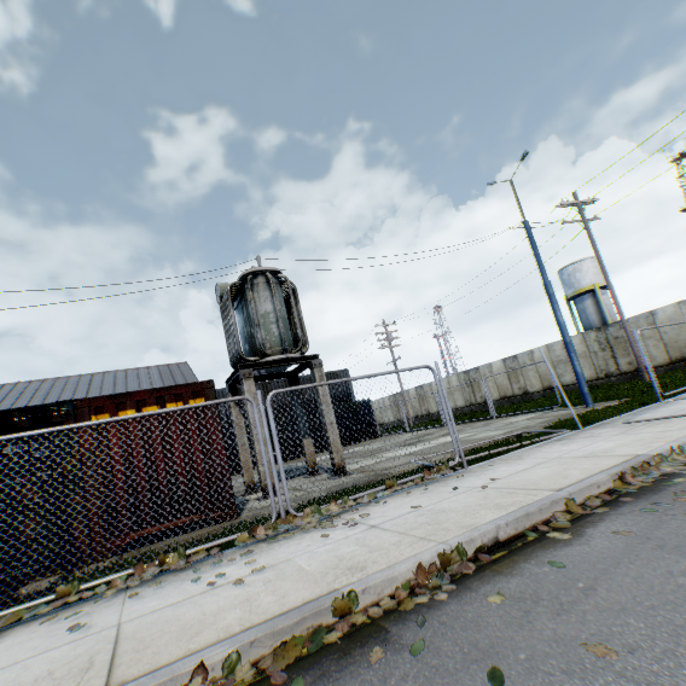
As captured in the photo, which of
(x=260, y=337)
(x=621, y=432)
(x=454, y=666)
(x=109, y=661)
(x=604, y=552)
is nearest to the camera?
(x=454, y=666)

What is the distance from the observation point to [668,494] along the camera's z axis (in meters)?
4.34

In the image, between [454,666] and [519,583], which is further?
[519,583]

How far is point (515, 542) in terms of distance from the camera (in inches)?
155

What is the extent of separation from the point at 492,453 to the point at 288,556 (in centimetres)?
613

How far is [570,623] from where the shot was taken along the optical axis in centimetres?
243

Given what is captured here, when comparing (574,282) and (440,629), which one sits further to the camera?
(574,282)

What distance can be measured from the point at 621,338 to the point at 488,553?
23.2 meters

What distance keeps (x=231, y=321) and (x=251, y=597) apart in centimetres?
901

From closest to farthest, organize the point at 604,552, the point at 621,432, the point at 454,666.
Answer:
the point at 454,666 → the point at 604,552 → the point at 621,432

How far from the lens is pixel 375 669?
93.7 inches

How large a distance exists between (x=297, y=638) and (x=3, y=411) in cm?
702

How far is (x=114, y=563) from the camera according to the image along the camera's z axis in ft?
20.9

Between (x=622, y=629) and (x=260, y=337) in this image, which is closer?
(x=622, y=629)

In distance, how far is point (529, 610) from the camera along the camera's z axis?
2.67 metres

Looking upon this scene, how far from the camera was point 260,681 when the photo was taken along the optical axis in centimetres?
250

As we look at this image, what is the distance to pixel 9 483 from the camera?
6.43m

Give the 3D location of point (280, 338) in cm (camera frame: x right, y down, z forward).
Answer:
(-186, -9, 1137)

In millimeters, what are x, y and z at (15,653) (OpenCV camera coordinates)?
(-3049, 2894, 3364)

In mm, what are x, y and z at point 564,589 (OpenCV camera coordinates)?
(1642, 1846, 2843)

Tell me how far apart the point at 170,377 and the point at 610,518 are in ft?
185

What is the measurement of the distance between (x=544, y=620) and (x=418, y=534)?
1804mm

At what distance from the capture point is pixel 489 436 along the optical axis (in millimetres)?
12441
